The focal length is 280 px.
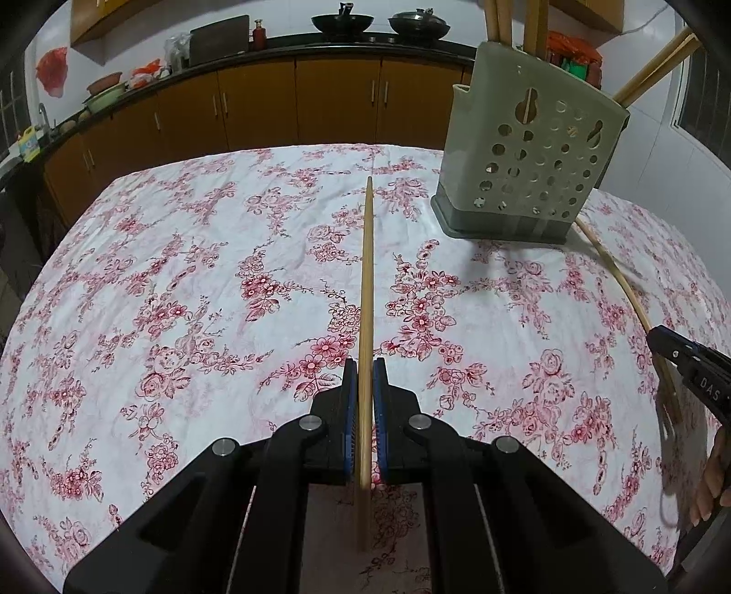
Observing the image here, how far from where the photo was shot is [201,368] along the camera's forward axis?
0.415 ft

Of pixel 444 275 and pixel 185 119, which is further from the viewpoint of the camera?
pixel 185 119

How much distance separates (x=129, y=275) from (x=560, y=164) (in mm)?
340

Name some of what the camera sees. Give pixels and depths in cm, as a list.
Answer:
- flowered tablecloth [182, 273]: 16.8 cm
- wooden chopstick [366, 273]: 16.0 cm
- grey-green perforated utensil holder [530, 151]: 14.7 cm

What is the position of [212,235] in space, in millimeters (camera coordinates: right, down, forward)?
(-119, -48, 194)

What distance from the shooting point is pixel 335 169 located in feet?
0.863

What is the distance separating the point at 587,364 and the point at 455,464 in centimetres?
14.3

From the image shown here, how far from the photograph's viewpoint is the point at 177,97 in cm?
91.1

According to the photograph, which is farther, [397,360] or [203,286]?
[203,286]

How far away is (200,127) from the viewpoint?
1073 millimetres

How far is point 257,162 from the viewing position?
277 millimetres

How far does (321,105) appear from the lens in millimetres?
1086

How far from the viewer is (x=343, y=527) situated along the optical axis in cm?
8.6

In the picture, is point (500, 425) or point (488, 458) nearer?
point (488, 458)

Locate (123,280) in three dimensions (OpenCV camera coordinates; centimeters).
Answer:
(-18.9, -1.2, 16.1)

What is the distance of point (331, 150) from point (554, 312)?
282mm

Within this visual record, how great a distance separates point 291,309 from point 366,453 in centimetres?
9.0

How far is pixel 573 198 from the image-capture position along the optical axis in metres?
0.180
